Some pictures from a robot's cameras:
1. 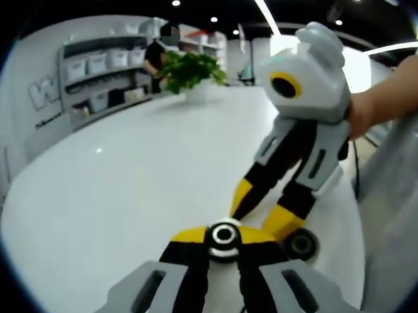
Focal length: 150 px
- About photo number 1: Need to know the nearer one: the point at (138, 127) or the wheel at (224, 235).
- the wheel at (224, 235)
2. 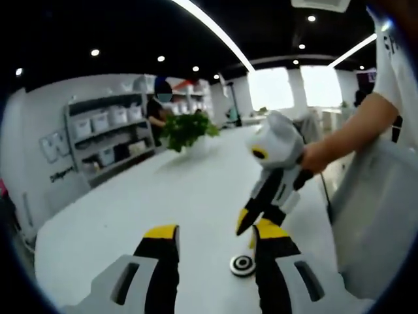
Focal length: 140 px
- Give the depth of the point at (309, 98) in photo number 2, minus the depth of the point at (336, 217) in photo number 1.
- 137.6 inches
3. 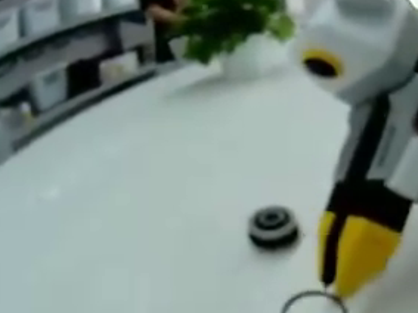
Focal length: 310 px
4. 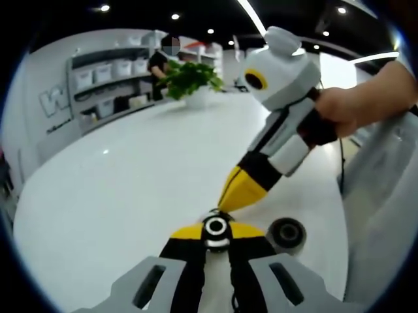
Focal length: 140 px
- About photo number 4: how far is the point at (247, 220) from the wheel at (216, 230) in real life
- 1.8 inches
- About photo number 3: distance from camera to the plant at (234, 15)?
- 30.9 inches
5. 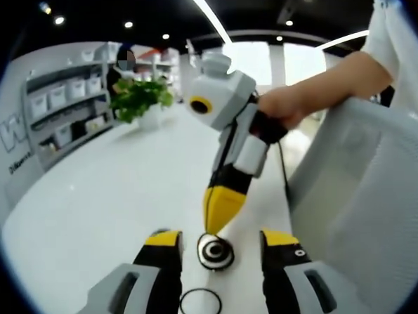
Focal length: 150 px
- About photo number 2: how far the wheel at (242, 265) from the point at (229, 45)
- 136.6 inches
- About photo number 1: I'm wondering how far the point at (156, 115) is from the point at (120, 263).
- 23.7 inches
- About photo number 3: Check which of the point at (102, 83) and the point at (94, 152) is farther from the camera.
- the point at (102, 83)
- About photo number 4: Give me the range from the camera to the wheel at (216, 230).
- 4.8 inches
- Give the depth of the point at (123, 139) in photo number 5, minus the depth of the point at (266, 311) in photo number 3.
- 19.7 inches
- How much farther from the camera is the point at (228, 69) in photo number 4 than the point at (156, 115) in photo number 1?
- 140.1 inches
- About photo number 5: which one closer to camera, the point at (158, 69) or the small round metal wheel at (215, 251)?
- the small round metal wheel at (215, 251)
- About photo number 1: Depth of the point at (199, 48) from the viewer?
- 109.1 inches
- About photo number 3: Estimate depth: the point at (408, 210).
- 5.7 inches
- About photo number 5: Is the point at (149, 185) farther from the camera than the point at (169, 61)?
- no
